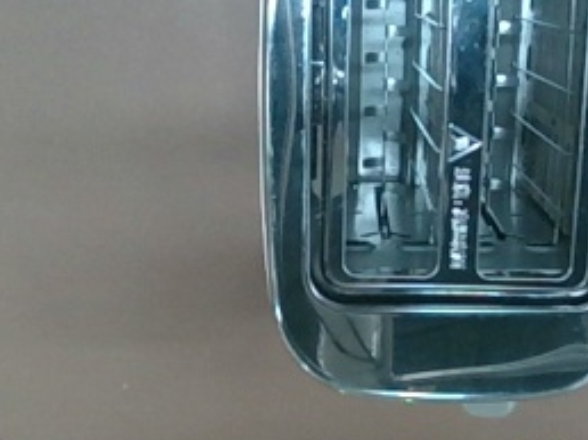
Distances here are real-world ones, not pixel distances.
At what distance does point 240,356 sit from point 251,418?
0.042m

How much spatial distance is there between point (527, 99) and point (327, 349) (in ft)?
0.485

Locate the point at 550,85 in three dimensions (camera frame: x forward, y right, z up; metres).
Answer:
(0.366, 0.109, 0.057)

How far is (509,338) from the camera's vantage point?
1.141ft

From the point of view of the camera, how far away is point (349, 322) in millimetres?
349

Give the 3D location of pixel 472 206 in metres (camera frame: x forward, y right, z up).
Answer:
(0.335, 0.068, 0.005)

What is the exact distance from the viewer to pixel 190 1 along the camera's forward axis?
49.7 cm

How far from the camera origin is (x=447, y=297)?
1.129ft

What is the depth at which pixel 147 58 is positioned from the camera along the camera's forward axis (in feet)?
1.664

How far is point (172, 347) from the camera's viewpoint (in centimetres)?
55.6

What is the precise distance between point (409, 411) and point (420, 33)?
27.7cm

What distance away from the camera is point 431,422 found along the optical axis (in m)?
0.562

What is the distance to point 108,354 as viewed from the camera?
55.9 centimetres

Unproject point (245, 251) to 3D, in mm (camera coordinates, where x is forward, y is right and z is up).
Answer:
(537, -29, -18)

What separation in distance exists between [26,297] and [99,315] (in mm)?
46

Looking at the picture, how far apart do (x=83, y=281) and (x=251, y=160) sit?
0.421 feet

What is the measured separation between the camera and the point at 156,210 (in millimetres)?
532
